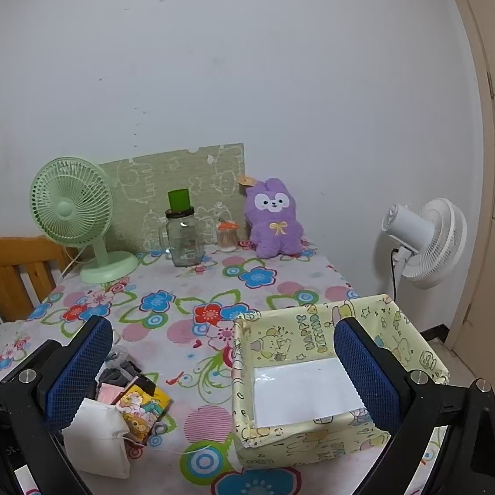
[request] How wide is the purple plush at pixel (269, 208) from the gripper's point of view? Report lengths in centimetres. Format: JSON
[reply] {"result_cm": 12.1}
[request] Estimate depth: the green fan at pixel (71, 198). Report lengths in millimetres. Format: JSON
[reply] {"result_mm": 509}
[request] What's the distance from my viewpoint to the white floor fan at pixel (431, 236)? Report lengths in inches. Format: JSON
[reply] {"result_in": 23.9}
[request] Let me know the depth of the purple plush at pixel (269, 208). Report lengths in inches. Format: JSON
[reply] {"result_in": 26.3}
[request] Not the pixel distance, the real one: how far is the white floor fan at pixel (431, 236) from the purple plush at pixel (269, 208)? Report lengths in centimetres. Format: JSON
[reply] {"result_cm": 49.9}
